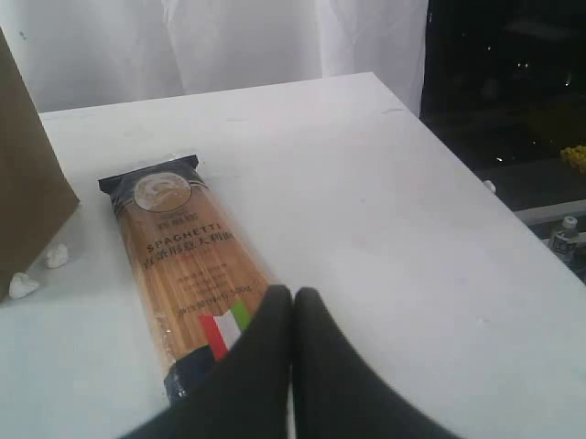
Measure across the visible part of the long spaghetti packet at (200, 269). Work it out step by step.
True size ≈ 8.6 cm
Opposite edges: (139, 290), (249, 253)
Apparent size = √((249 - 139)² + (290 - 253)²) = 116 px
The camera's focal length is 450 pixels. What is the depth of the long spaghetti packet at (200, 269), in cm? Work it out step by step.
Distance from the camera = focal length × true size / apparent size = 450 × 8.6 / 116 = 33.4 cm
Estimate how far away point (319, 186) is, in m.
0.466
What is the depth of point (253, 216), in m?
0.430
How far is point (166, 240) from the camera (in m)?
0.361
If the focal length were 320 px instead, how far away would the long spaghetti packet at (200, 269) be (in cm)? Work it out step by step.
Distance from the camera = focal length × true size / apparent size = 320 × 8.6 / 116 = 23.7 cm
